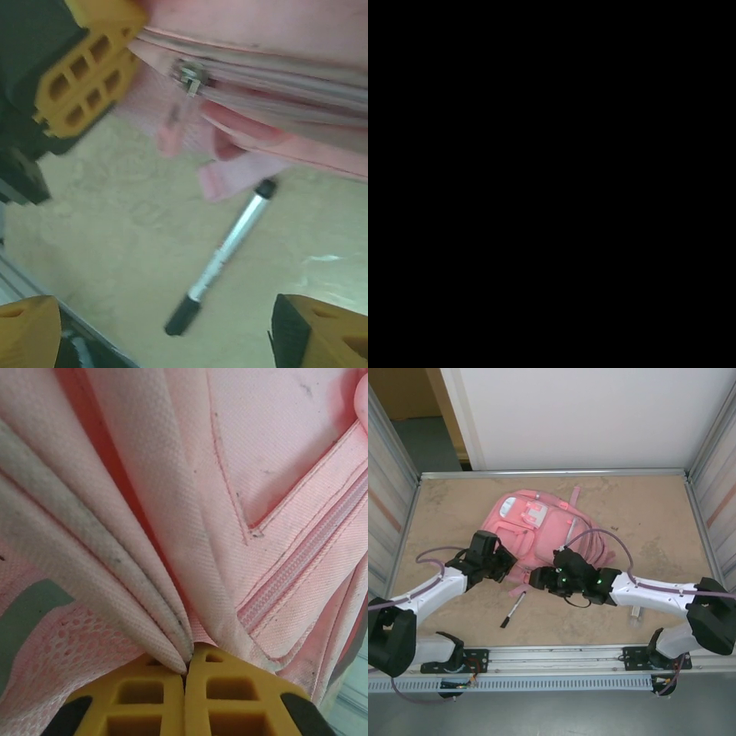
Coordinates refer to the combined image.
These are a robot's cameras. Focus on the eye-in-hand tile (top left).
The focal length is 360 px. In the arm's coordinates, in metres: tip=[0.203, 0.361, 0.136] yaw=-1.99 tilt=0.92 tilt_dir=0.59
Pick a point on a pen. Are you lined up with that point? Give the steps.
Pen: pixel (221, 256)
Where the gripper would land if it went straight down: (357, 246)
Error right in the picture: about -0.085 m
Error up in the picture: about -0.019 m
Picture right, in the arm's axes = (cos(yaw), sin(yaw)) = (cos(-1.99), sin(-1.99)) = (-0.407, -0.913)
Picture up, in the arm's axes = (-sin(yaw), cos(yaw)) = (0.913, -0.407)
Move = error right * picture right + error up * picture up = -0.085 * (-0.407, -0.913) + (-0.019) * (0.913, -0.407) = (0.017, 0.085) m
Goal = tip + move = (0.203, 0.361) + (0.017, 0.085) = (0.220, 0.446) m
Length of the move = sqrt(0.017^2 + 0.085^2) = 0.087 m
Lined up (within 0.02 m)? 0.087 >= 0.02, so no
